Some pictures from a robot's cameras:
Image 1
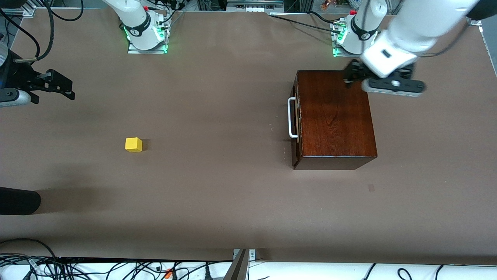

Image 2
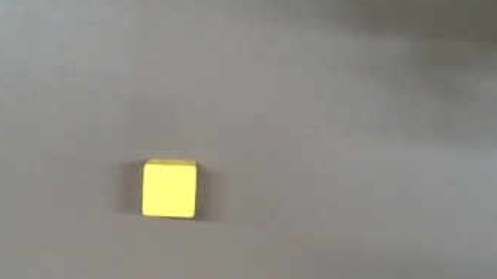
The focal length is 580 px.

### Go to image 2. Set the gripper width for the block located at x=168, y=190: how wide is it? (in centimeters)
5

